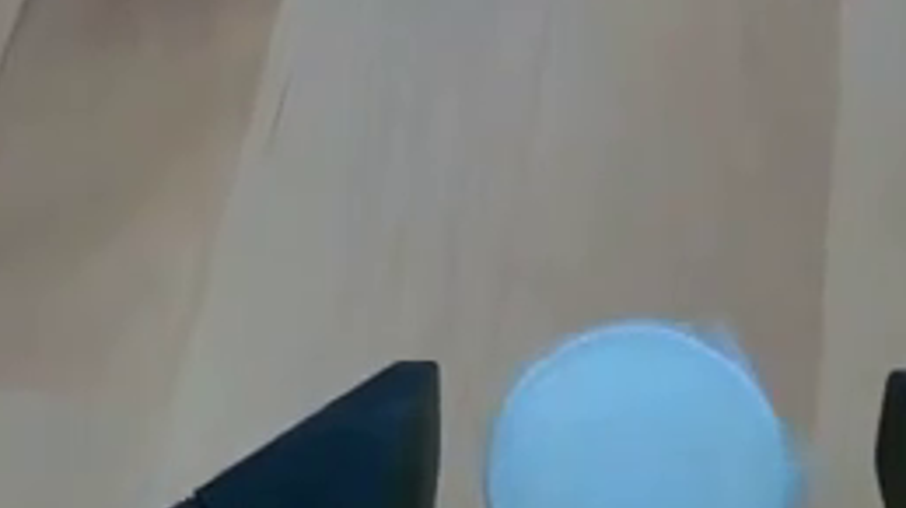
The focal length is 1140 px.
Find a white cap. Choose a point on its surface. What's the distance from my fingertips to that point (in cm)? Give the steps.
Where the fingertips would meet: pixel (664, 415), depth ≈ 11.0 cm
White cap: pixel (645, 485), depth ≈ 9.6 cm
Ahead = object depth - fingertip depth = 9.6 - 11.0 = -1.4 cm
Right of the fingertips ≈ -0.3 cm
Down from the fingertips ≈ 0.4 cm
Total distance = √(ahead² + right² + down²) = √((-1.4)² + (-0.3)² + 0.4²) = 1.5 cm
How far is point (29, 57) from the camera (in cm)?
19.4
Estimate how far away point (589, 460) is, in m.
0.097
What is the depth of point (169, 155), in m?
0.184
